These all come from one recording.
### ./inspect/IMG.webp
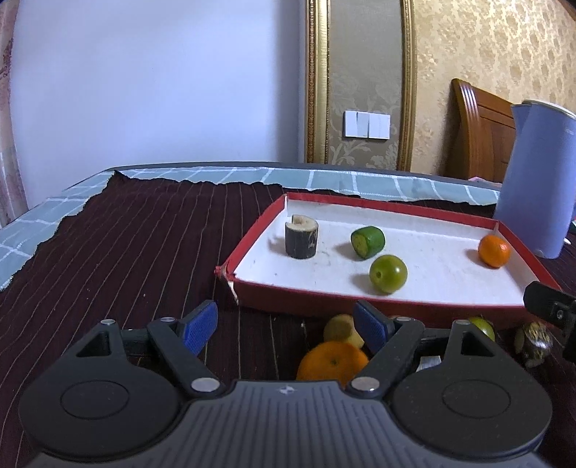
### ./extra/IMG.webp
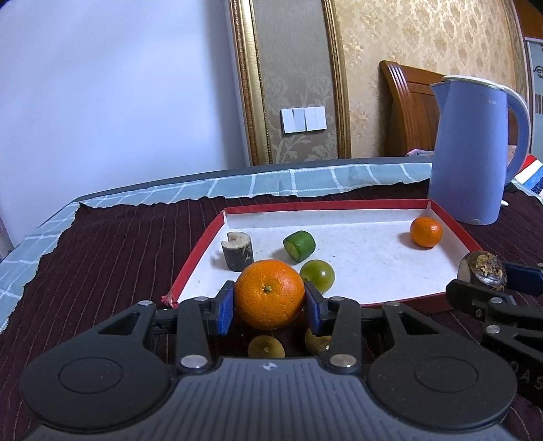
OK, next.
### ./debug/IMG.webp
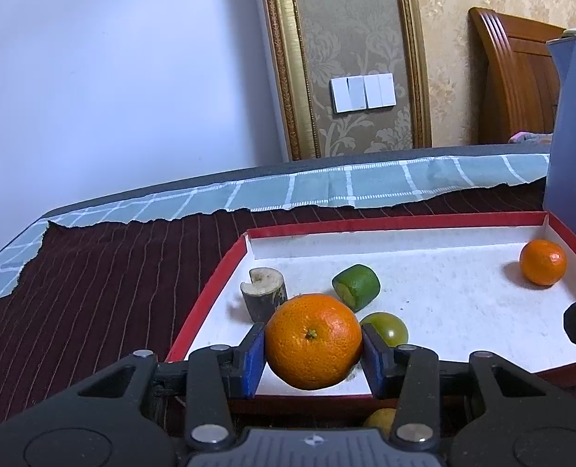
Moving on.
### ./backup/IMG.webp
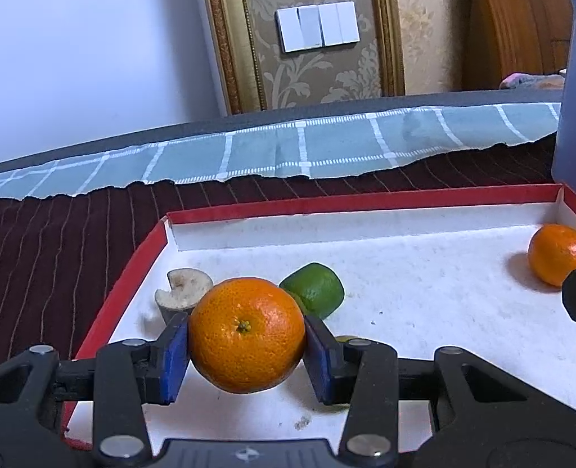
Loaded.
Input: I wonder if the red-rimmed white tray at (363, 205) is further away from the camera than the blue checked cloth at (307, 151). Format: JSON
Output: {"result": false}
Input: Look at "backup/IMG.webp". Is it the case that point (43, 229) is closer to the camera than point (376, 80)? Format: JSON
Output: {"result": true}
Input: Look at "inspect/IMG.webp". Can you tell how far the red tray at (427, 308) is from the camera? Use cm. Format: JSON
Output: {"result_cm": 17.1}
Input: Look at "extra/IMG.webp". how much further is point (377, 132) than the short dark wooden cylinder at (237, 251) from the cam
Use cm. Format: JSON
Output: {"result_cm": 75.7}
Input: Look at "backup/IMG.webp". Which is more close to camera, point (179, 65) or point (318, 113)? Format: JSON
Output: {"result": "point (318, 113)"}
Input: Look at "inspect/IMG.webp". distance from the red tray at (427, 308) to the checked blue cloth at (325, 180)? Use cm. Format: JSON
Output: {"result_cm": 40.2}
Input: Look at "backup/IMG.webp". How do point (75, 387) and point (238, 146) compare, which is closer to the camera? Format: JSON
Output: {"result": "point (75, 387)"}
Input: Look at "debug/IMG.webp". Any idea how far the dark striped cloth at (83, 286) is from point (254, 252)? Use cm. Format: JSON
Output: {"result_cm": 22.8}
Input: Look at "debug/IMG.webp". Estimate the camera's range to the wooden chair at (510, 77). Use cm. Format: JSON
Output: {"result_cm": 81.7}
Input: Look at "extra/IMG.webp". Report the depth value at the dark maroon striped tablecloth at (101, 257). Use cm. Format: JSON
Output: {"result_cm": 34.7}
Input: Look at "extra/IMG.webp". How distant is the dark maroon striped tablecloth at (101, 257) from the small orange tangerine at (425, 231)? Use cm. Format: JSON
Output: {"result_cm": 47.2}
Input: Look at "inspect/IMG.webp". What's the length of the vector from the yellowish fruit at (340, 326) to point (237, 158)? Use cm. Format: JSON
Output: {"result_cm": 86.6}
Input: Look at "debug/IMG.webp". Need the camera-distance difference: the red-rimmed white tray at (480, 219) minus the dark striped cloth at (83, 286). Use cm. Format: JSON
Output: {"result_cm": -7.7}
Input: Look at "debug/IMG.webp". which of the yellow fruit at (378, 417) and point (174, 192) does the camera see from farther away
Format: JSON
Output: {"result": "point (174, 192)"}
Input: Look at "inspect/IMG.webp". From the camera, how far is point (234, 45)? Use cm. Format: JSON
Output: {"result_cm": 76.0}
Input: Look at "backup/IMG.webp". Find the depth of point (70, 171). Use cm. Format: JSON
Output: {"result_cm": 52.4}
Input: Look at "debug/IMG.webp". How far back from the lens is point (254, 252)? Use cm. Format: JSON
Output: {"result_cm": 34.9}
